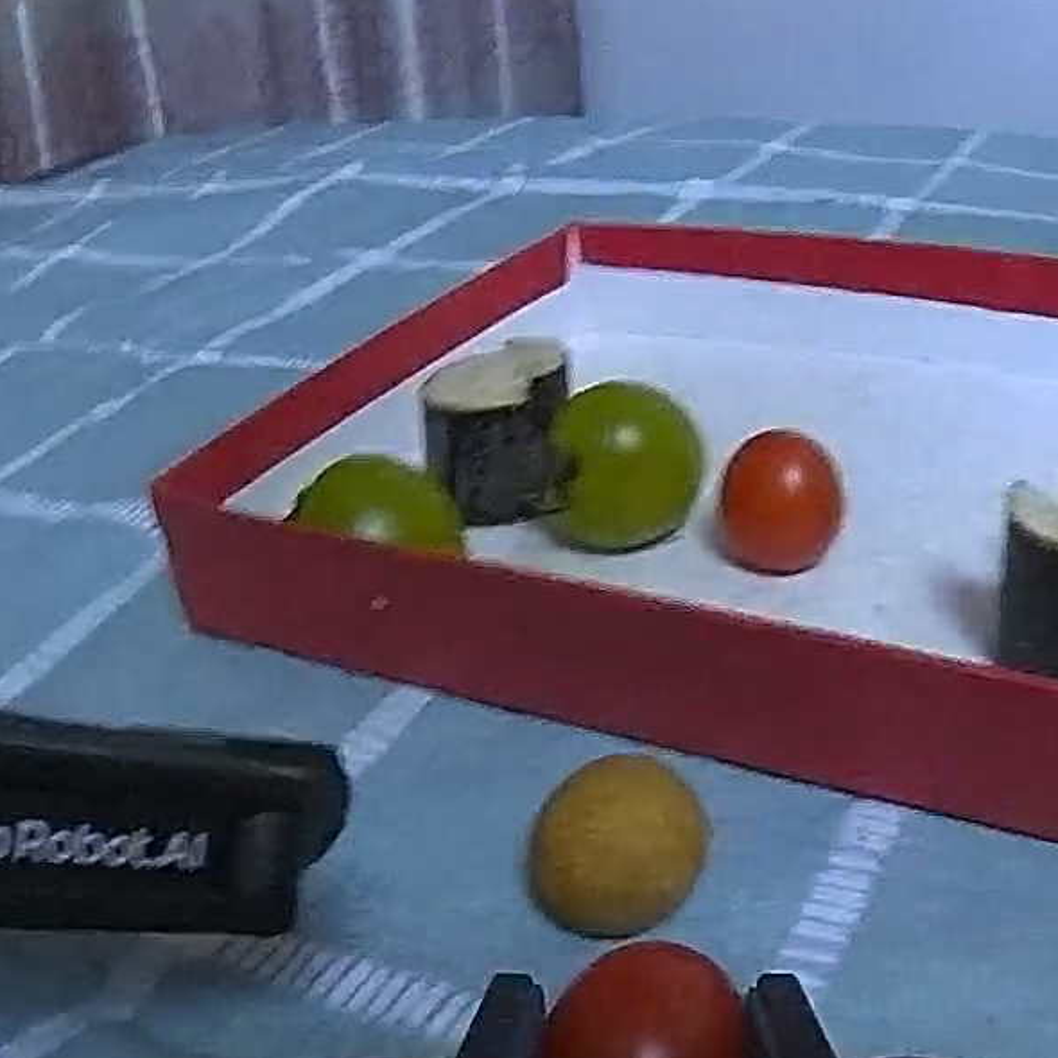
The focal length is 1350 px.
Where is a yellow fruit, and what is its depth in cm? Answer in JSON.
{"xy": [621, 840], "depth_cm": 18.6}
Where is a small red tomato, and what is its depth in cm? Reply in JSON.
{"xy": [651, 1026], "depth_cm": 12.8}
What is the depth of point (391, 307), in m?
0.448
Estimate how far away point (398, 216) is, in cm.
55.3
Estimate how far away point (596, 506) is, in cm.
27.4
